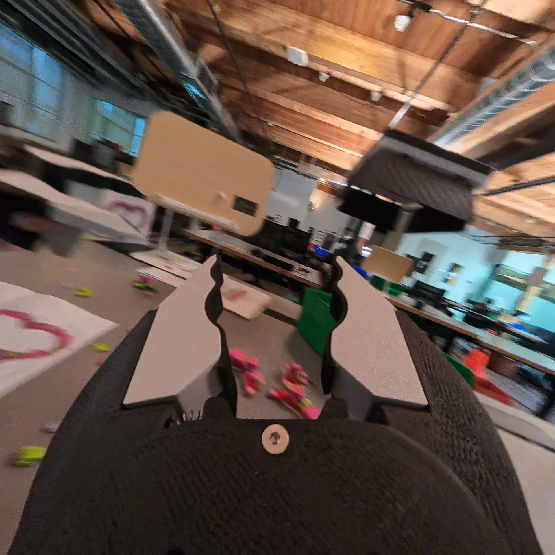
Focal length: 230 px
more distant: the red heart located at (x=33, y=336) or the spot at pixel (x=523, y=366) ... the spot at pixel (x=523, y=366)
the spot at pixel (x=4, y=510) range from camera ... 0.14 m
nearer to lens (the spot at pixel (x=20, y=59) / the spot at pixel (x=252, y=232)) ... the spot at pixel (x=252, y=232)
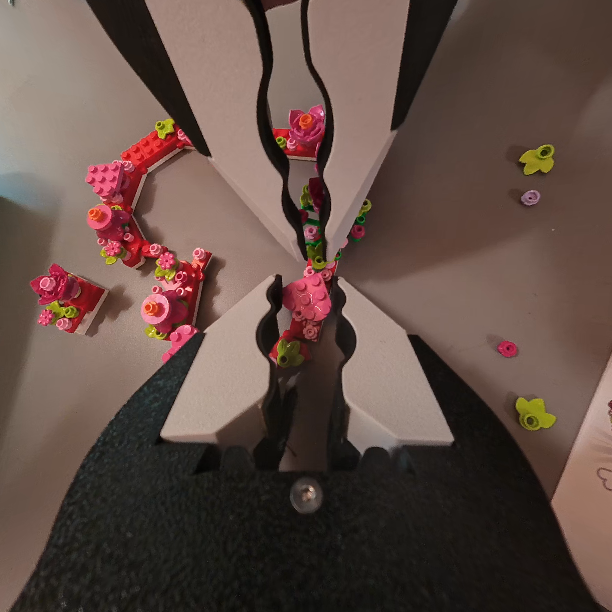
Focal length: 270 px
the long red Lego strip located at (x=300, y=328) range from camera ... 0.14 m
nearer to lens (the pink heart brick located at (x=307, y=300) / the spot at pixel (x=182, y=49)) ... the spot at pixel (x=182, y=49)
